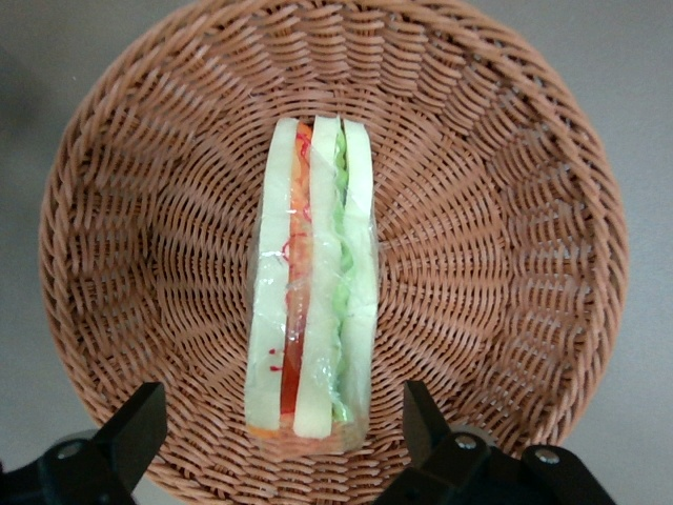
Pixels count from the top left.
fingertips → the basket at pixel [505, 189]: 15.1 cm
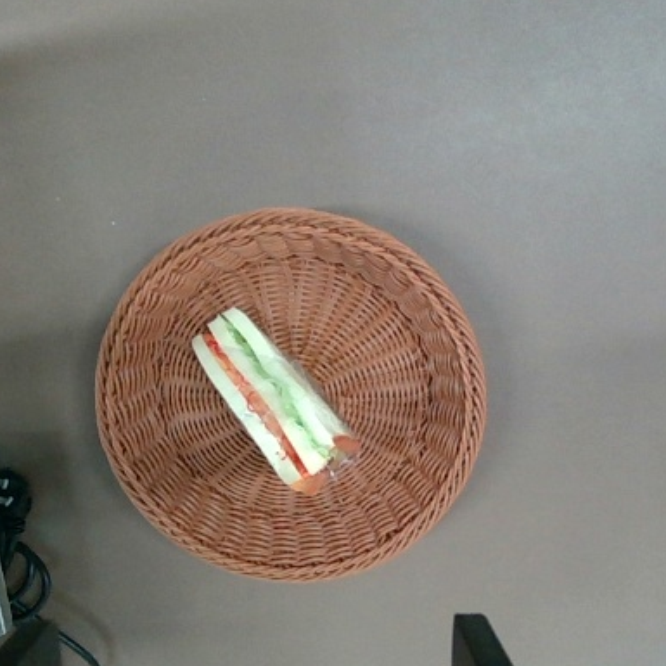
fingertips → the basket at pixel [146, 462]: 39.6 cm
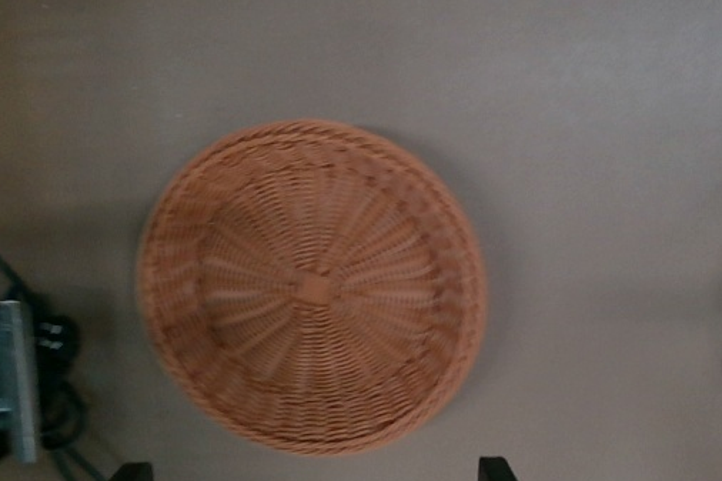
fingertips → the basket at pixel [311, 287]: 34.7 cm
